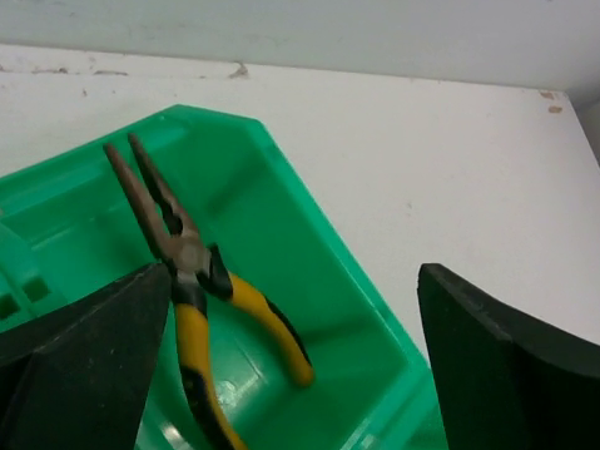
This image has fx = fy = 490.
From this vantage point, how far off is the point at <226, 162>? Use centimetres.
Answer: ~23.4 centimeters.
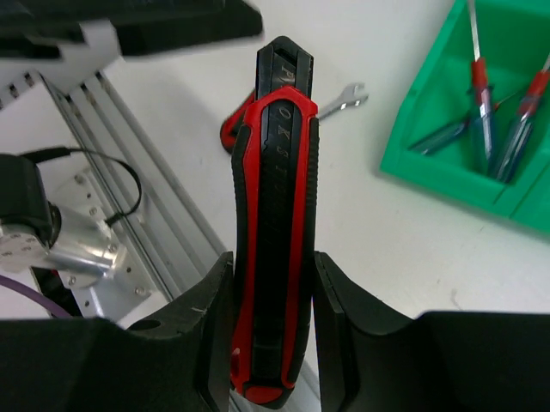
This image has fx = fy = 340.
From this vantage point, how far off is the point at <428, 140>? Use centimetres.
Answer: ~34.1 centimeters.
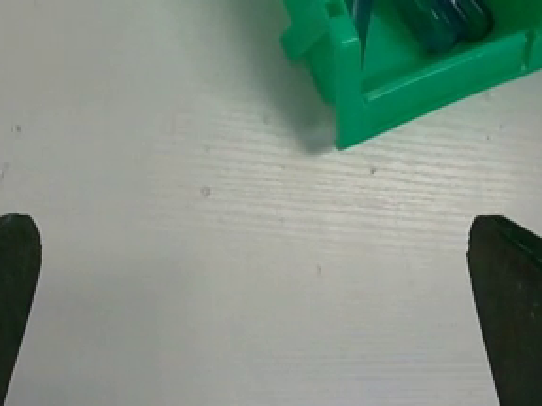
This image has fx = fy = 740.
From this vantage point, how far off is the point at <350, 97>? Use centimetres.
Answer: ~31.8 centimeters.
